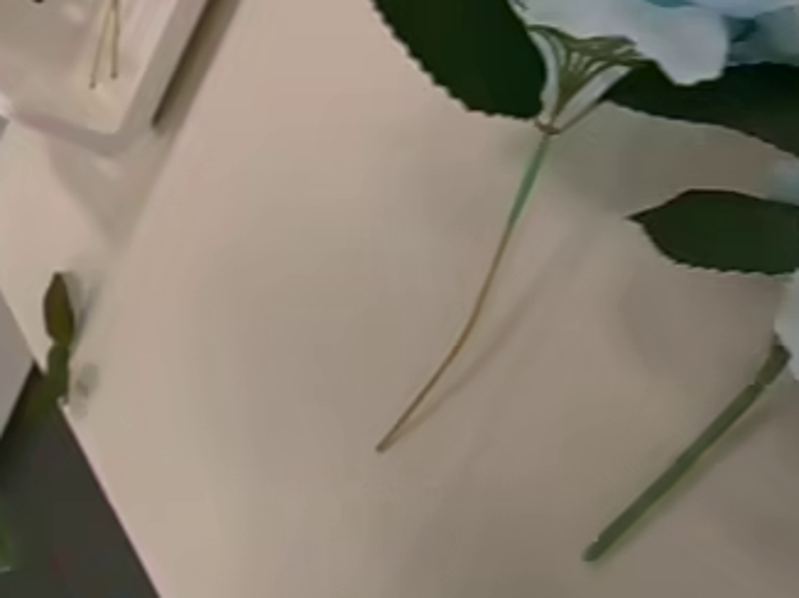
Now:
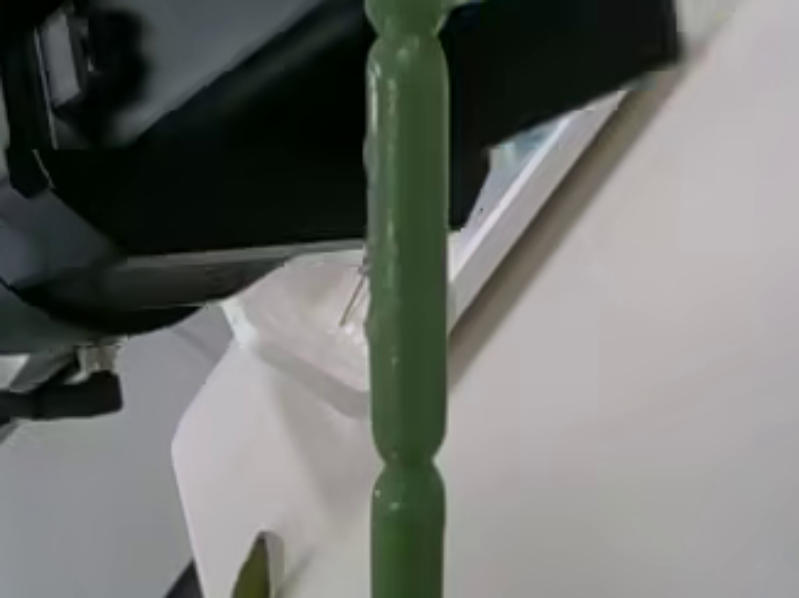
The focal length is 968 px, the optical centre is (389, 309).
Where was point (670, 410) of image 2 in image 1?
[326, 97]
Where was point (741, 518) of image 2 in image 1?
[369, 161]
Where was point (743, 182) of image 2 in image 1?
out of view
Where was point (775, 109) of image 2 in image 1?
out of view
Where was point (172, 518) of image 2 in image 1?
[7, 318]
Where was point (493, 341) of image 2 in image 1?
[209, 74]
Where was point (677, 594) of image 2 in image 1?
[336, 223]
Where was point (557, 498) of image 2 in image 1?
[262, 181]
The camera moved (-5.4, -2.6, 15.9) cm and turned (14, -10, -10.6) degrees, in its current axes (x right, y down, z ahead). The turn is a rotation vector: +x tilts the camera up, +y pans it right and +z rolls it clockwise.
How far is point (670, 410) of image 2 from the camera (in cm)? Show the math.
Same point in image 1: (326, 97)
Lens distortion: small
With the camera's turn undone = (326, 97) rotated by (-14, 10, 10.6) degrees = (513, 343)
Parallax in x = 513 - 670 = -157 px
Pixels from centre = 513 - 389 = 124 px
Depth = (focal length · move right - pixels from centre · move ahead) / parallax = (968 · (-5.4) - 124 · 15.9) / (-157) = (-5227.2 - 1971.6) / (-157) = -7198.8 / (-157) = 45.9 cm
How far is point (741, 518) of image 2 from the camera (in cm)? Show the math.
Same point in image 1: (369, 161)
Lens distortion: small
With the camera's turn undone = (369, 161) rotated by (-14, 10, 10.6) degrees = (544, 412)
Parallax in x = 544 - 741 = -197 px
Pixels from centre = 544 - 389 = 155 px
Depth = (focal length · move right - pixels from centre · move ahead) / parallax = (968 · (-5.4) - 155 · 15.9) / (-197) = (-5227.2 - 2464.5) / (-197) = -7691.7 / (-197) = 39.0 cm
